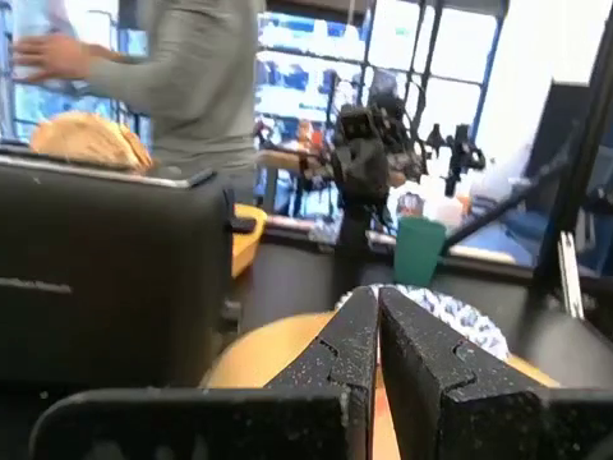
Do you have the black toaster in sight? Yes.
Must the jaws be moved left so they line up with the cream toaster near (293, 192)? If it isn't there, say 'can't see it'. can't see it
